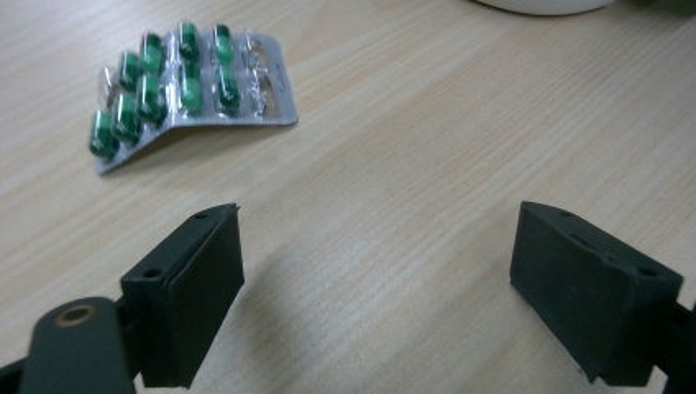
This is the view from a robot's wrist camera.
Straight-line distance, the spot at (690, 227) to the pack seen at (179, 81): one hundred seventy-eight millimetres.
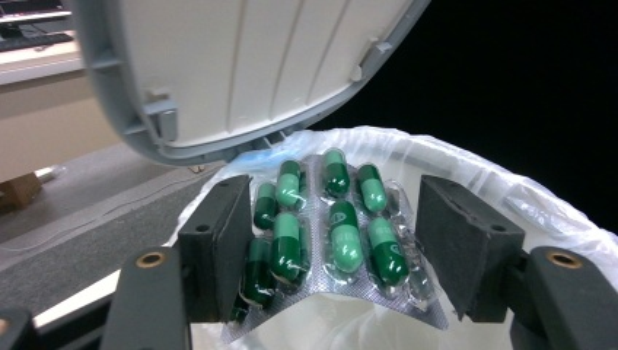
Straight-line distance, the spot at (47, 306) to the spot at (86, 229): three hundred ninety-two millimetres.
